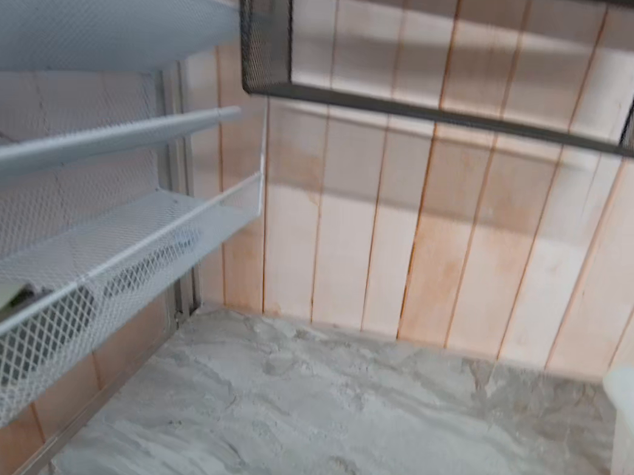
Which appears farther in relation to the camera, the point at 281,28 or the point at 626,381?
the point at 281,28

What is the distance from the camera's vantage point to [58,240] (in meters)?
0.36

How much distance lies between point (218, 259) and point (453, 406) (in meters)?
0.33

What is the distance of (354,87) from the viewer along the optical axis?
1.458 feet

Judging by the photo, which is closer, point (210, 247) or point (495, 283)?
point (210, 247)

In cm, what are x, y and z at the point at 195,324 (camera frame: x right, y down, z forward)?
(-13.9, 9.8, 49.8)

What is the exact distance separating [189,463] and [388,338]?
0.26m

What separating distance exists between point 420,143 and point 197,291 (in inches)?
12.93

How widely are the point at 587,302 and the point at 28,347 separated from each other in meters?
0.52

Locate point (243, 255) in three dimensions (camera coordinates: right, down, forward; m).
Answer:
(-0.089, 0.025, 0.540)

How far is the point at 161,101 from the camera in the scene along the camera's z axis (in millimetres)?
459

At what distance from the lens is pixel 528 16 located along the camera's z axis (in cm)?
38.5

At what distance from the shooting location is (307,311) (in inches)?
21.43

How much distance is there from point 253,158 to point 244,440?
11.30 inches

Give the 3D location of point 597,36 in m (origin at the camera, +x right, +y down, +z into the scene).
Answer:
(0.266, -0.177, 0.373)

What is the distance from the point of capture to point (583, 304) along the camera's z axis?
1.475 feet

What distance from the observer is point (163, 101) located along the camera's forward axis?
1.511 ft

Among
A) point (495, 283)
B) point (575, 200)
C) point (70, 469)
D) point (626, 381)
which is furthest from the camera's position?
point (495, 283)

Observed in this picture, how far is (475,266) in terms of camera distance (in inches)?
18.52

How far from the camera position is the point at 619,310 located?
0.44 meters

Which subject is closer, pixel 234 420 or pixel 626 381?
pixel 626 381

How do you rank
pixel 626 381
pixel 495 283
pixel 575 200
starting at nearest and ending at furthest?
pixel 626 381 → pixel 575 200 → pixel 495 283

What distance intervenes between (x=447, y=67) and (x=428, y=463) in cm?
35.6
